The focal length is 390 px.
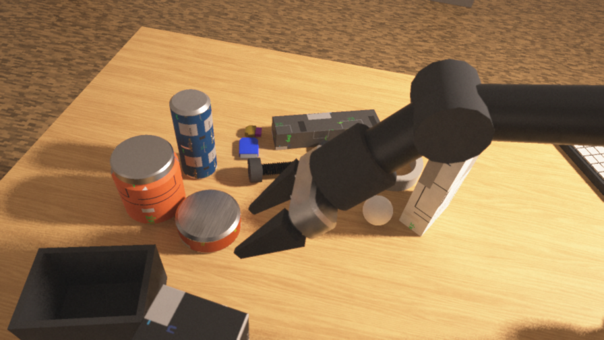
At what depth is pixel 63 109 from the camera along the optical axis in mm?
1796

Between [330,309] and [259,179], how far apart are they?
211 millimetres

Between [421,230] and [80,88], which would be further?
[80,88]

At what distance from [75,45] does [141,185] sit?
2059mm

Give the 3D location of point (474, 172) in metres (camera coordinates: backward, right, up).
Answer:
(-0.665, 0.292, -0.004)

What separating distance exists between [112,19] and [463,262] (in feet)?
8.065

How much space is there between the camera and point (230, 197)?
54.1 centimetres

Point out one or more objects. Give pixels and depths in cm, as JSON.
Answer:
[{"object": "can", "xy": [194, 132], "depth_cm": 52.6}, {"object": "jar", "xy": [147, 178], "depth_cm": 47.4}, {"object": "bin", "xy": [87, 293], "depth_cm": 46.9}]

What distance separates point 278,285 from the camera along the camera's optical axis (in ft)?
1.642

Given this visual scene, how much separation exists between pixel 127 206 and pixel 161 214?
4.4 cm

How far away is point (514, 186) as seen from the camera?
0.652 metres

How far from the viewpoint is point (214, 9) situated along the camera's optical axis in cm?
252.5

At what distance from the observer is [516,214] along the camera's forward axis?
2.010 feet

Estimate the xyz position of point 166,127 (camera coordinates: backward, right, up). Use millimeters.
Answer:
(-669, -230, 73)

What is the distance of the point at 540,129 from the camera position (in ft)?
0.980

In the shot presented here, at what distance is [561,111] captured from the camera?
0.291 m

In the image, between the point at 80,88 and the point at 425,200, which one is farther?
the point at 80,88

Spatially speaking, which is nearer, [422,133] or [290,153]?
[422,133]
